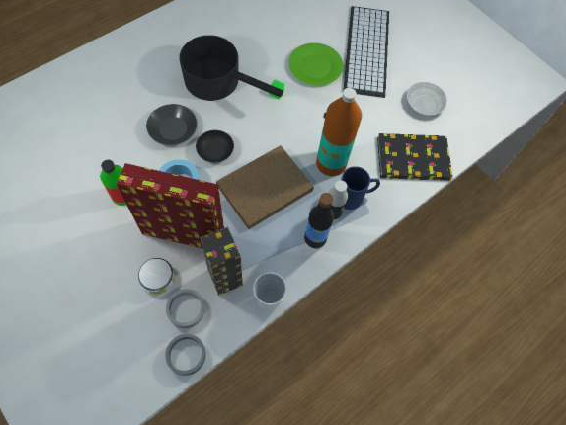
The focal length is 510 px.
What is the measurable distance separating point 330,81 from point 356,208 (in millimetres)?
430

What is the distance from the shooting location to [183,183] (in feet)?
3.592

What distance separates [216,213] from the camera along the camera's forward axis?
1.161 metres

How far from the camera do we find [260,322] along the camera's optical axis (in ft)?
4.109

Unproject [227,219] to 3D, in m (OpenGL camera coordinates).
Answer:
(-0.148, -0.020, -1.364)

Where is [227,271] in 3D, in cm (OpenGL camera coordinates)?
(-12.4, -13.2, -114.8)

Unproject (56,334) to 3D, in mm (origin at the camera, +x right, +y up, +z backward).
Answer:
(-536, -289, -1217)

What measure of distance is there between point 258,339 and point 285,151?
76.2 centimetres

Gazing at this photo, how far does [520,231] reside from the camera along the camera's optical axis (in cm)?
209.0

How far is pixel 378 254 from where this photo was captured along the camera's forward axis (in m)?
2.017

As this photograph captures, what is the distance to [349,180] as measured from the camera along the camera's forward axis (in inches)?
54.81

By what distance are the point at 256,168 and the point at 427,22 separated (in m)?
0.824

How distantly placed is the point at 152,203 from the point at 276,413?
97.4 cm

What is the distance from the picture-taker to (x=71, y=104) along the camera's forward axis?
59.11 inches

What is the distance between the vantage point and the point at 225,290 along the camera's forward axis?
4.139 ft

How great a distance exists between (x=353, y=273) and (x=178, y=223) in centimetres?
95.1

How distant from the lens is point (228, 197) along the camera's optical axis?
53.76 inches

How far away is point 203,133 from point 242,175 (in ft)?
0.570
